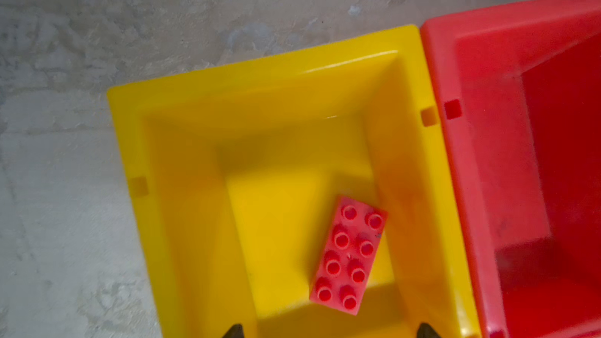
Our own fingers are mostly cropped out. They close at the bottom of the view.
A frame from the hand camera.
Fingertips to the yellow bin at (x=246, y=142), what's the distance? (Unit: centimetres)
About 12.1 centimetres.
